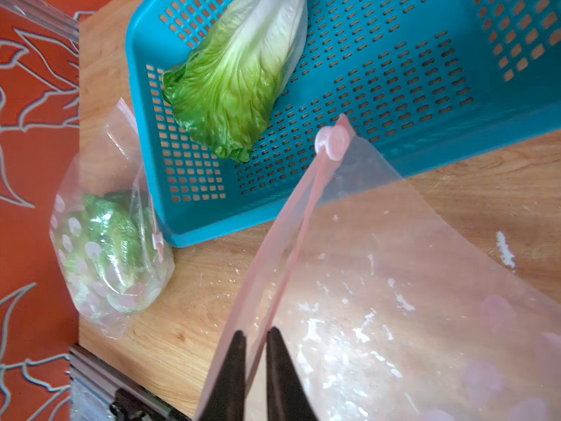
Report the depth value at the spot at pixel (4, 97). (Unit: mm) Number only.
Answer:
443
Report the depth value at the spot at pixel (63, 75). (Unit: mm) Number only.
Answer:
533
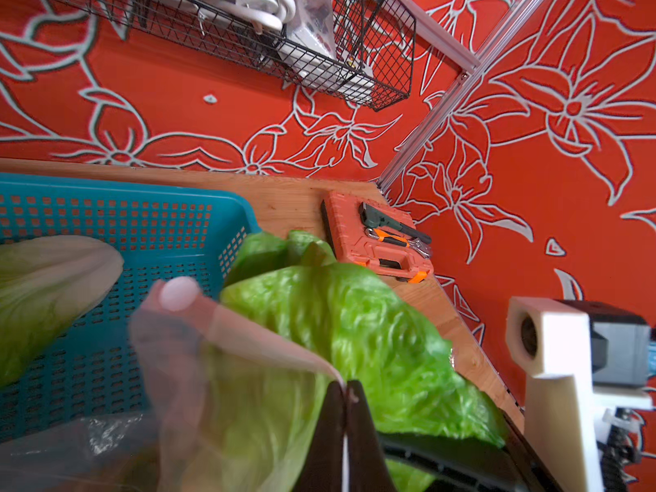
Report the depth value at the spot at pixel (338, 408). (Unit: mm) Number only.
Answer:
80
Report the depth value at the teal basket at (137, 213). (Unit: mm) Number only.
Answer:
359
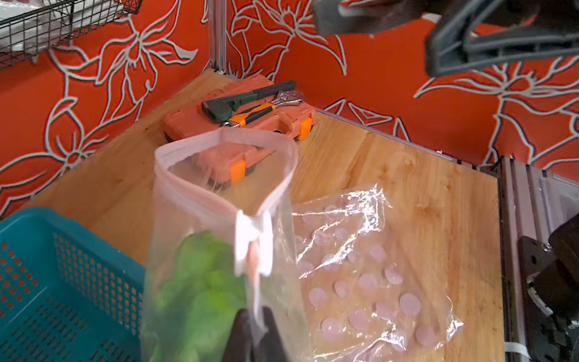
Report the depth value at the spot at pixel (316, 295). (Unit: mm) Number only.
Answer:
469
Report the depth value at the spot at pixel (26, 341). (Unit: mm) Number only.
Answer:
365
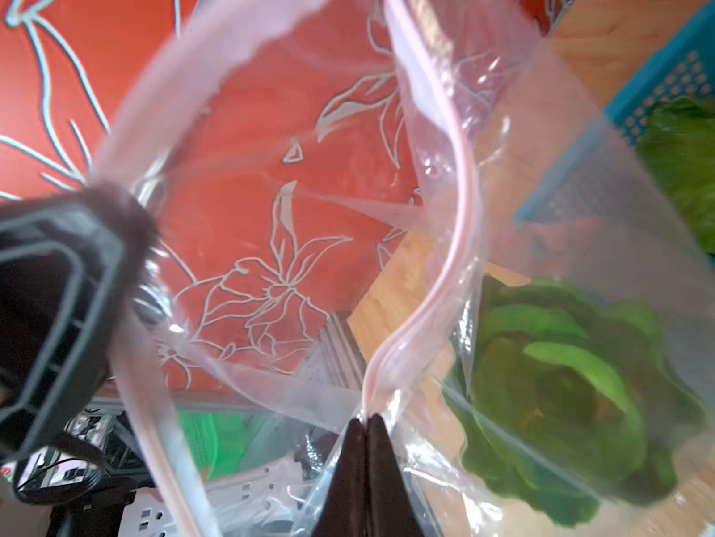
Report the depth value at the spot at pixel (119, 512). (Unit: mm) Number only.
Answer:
328
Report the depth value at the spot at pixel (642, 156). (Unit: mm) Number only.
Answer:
253
